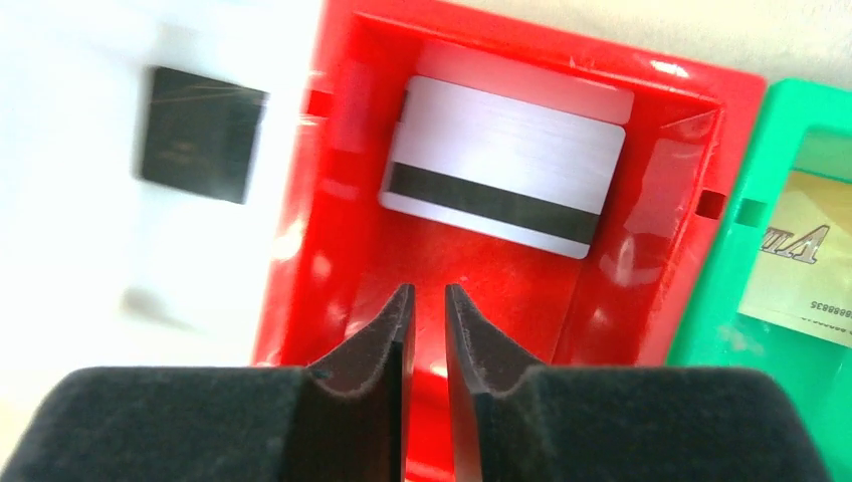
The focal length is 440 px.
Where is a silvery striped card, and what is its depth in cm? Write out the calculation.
Pixel: (501, 166)
Opposite edges: (394, 138), (606, 194)
Size in pixels = √((606 - 394)² + (194 - 138)²) = 219 px
True size ≈ 8.8 cm
Depth = focal length · true size / size in pixels = 440 · 8.8 / 219 = 17.7 cm
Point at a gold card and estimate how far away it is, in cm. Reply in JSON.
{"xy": [797, 296], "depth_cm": 17.1}
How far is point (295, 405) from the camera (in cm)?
3.9
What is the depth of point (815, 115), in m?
0.11
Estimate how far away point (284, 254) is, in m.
0.13
